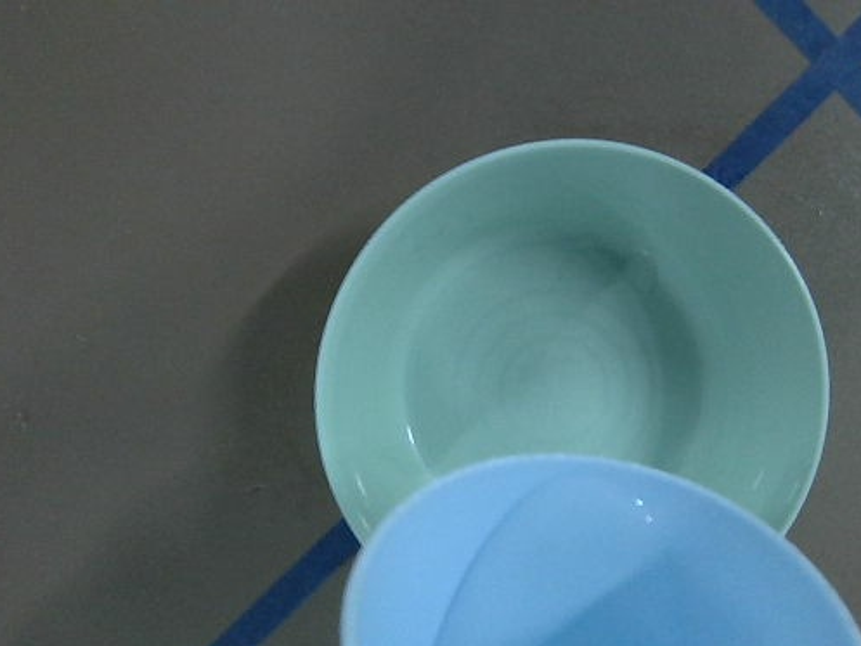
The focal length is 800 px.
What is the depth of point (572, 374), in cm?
22.8
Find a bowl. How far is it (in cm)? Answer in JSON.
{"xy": [572, 295], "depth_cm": 22.6}
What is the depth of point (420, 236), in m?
0.196
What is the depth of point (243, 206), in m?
0.227
